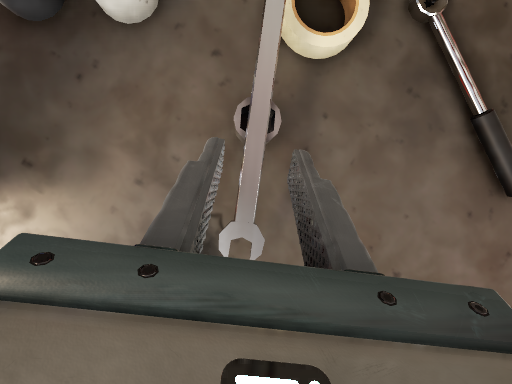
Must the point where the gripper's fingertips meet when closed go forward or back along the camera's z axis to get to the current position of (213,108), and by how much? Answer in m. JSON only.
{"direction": "forward", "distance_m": 0.119}

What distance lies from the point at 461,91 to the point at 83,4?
0.42 metres

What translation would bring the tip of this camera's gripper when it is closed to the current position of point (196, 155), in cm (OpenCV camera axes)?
(-6.5, -1.8, 12.0)

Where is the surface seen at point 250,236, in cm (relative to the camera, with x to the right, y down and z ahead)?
(-0.5, 3.9, 26.7)

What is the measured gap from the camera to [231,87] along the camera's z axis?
1.070 feet

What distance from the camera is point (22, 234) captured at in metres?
0.07

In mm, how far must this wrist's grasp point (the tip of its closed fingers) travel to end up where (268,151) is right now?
127

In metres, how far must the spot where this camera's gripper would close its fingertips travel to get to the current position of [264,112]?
0.07

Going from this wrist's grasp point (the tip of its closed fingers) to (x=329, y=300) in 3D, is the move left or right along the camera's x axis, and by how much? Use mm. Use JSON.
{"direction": "right", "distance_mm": 17}

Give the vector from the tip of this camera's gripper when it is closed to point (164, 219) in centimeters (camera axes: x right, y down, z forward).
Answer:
(-3.4, 3.2, -9.9)

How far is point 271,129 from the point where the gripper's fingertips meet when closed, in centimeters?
9.5

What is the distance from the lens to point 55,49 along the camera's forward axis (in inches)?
12.32

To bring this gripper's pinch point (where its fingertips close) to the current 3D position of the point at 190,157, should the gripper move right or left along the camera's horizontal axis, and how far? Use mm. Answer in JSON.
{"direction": "left", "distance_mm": 72}

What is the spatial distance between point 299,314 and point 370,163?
304 millimetres

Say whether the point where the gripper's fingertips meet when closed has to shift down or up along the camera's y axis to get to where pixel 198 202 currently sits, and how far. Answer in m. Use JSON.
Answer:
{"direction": "down", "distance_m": 0.026}

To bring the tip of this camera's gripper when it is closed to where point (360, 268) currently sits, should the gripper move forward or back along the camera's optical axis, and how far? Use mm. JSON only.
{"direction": "back", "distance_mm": 107}

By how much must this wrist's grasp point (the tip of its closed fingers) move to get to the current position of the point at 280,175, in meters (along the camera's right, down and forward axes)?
(0.026, 0.004, 0.127)

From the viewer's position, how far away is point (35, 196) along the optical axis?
1.044 ft

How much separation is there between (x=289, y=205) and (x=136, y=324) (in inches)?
11.22

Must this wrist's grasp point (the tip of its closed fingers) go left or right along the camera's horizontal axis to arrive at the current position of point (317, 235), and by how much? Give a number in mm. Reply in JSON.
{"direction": "right", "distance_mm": 23}
